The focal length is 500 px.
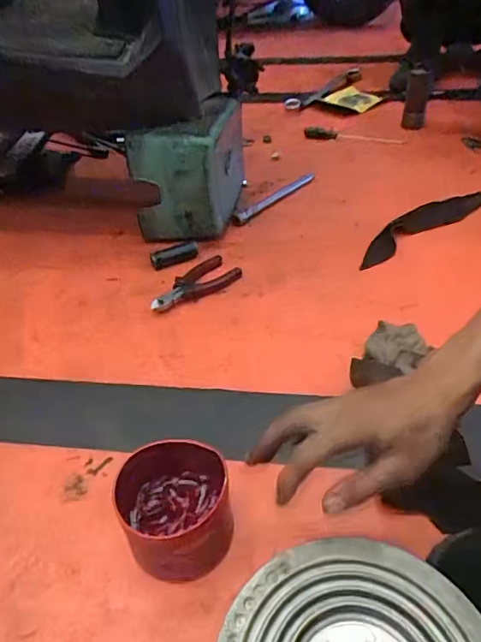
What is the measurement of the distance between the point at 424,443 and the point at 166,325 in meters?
0.445

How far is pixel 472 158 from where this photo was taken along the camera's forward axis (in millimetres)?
1099

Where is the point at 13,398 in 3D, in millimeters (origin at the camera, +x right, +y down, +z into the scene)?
(-285, 97, 632)

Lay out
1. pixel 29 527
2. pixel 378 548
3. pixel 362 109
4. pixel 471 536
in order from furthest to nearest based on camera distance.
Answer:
pixel 362 109 → pixel 29 527 → pixel 471 536 → pixel 378 548

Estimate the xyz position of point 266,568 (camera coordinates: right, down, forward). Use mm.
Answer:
(19, 177, 360)

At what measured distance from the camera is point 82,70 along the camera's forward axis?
0.759 m

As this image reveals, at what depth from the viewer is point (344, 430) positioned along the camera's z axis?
361 millimetres

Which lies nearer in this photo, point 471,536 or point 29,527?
point 471,536

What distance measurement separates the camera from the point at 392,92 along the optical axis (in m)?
1.433

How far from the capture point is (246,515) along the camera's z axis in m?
0.479

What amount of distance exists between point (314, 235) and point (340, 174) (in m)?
0.209

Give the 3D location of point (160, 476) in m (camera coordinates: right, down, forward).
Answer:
(-0.080, 0.156, 0.505)

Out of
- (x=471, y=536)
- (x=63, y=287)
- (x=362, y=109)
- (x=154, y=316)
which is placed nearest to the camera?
(x=471, y=536)

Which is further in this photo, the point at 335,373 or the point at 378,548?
the point at 335,373

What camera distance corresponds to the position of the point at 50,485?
0.539 m

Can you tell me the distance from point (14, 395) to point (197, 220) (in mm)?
423

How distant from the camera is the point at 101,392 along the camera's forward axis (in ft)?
2.075

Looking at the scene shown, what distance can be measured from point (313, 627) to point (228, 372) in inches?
14.69

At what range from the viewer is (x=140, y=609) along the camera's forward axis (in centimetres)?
44.0

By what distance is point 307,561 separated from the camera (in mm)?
363

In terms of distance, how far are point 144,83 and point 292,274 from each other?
414 millimetres

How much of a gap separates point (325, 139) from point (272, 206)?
32.4cm

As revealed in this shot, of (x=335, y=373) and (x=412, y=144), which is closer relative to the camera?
(x=335, y=373)
